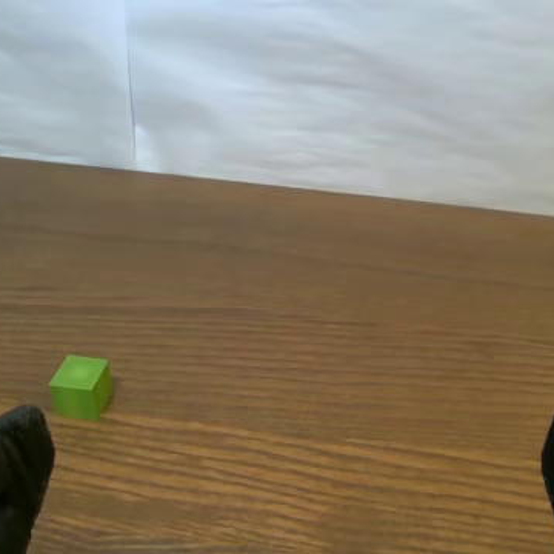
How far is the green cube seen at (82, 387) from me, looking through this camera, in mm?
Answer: 292
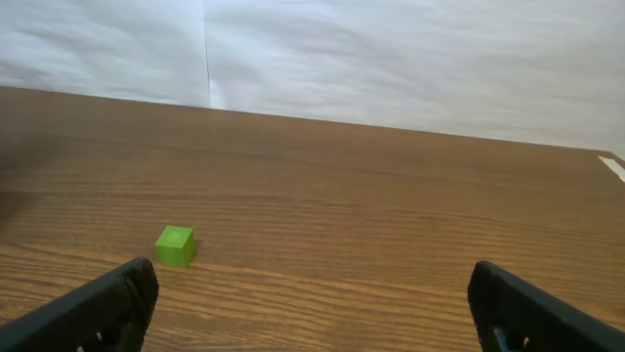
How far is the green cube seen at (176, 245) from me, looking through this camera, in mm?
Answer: 292
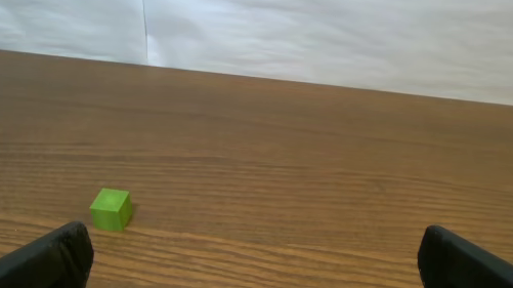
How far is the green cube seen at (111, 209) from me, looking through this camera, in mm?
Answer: 292
